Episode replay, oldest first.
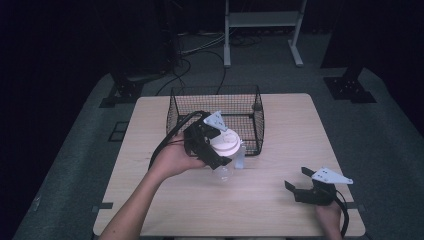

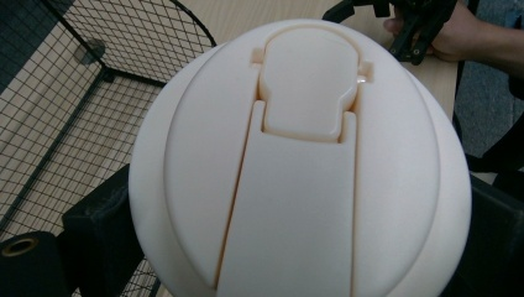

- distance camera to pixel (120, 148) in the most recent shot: 35 centimeters.
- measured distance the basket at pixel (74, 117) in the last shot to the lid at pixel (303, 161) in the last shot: 41 centimeters.
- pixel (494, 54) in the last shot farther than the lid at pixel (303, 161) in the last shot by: 27 centimeters.
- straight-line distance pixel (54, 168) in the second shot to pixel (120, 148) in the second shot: 9 centimeters.
